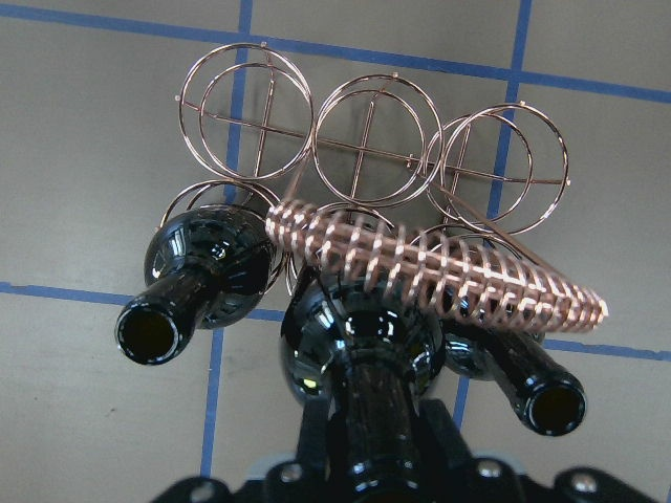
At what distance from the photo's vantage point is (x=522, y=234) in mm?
449

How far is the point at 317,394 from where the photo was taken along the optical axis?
0.630ft

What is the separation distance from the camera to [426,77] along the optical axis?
0.423m

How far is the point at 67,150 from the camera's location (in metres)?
0.423

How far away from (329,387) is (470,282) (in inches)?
3.10

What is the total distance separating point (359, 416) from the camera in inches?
5.63

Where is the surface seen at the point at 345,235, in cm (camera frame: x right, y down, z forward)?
(0.2, -0.4, 12.0)

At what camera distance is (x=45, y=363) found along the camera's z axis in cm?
45.3

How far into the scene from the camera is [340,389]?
16.5 centimetres

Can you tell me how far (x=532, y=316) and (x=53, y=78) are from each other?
441 mm

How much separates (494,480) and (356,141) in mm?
354

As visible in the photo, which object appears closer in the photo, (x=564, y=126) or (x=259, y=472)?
(x=564, y=126)

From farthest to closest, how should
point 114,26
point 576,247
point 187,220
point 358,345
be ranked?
point 576,247 → point 114,26 → point 187,220 → point 358,345

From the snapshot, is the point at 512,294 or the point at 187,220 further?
the point at 187,220

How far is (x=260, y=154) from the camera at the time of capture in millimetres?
425

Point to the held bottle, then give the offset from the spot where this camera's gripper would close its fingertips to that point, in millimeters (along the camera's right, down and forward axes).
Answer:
[363,346], offset (-2, -22, 22)

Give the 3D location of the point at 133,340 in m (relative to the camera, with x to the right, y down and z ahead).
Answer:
(-0.079, 0.034, 0.190)

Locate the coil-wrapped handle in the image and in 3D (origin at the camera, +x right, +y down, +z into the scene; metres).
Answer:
(441, 267), at (0.026, 0.004, 0.120)

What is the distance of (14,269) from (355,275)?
1.422 feet
